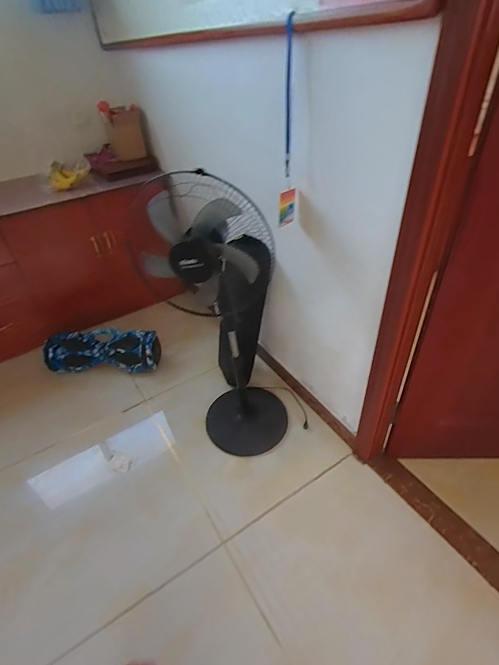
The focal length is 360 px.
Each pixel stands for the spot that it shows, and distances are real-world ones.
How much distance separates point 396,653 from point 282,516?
0.495 m

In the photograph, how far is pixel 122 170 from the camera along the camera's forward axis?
214.5 centimetres

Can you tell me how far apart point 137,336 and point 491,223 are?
1643 mm

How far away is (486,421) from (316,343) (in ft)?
2.318

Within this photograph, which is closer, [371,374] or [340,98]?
[340,98]

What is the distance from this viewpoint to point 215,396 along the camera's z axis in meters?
1.832

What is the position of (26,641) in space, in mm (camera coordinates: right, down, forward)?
(-682, 947, 1106)

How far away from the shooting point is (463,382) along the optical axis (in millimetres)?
1275

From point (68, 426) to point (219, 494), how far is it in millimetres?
827

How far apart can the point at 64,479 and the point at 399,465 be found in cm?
141.7

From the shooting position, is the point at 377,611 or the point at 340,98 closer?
the point at 340,98

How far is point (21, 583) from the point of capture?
124.5 cm

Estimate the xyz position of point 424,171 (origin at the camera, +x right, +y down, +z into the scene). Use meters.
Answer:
(0.397, -0.364, 0.818)

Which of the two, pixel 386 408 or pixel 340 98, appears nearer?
pixel 340 98

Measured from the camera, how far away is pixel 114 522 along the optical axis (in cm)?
138.4

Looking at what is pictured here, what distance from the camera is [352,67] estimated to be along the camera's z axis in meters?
0.907

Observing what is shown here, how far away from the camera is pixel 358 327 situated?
1326 millimetres

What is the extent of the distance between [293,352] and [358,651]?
108.0cm

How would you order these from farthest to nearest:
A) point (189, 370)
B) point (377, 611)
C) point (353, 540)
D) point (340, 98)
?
1. point (189, 370)
2. point (353, 540)
3. point (377, 611)
4. point (340, 98)

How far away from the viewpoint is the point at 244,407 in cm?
177.4

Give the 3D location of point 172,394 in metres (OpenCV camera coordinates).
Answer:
(-0.401, 0.323, 1.885)

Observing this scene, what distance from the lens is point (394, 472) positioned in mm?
1483

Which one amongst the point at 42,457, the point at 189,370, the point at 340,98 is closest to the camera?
the point at 340,98
